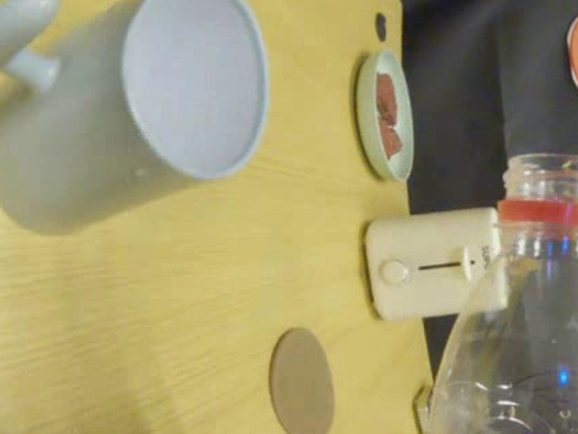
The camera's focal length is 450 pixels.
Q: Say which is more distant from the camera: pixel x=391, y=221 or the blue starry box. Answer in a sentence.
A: I don't see a blue starry box.
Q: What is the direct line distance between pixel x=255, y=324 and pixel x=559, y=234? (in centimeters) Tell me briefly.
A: About 27.3 cm, straight-line.
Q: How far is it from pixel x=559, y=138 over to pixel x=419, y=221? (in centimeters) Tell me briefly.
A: 45.6 cm or so.
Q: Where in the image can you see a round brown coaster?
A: x=300, y=386
